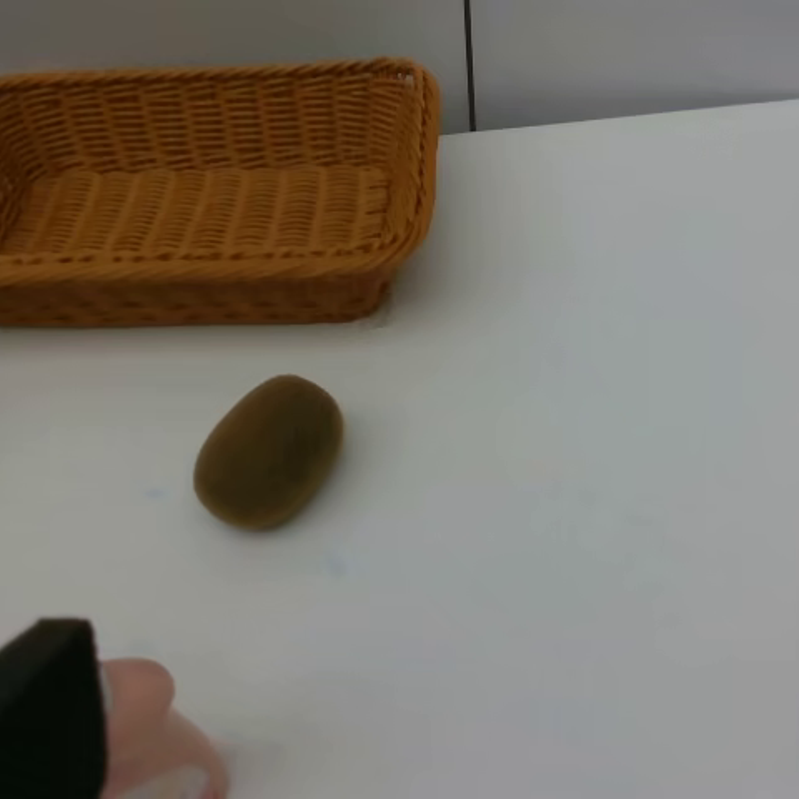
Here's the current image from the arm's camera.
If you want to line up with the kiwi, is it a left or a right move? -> left
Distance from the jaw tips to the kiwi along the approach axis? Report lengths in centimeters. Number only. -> 31.4
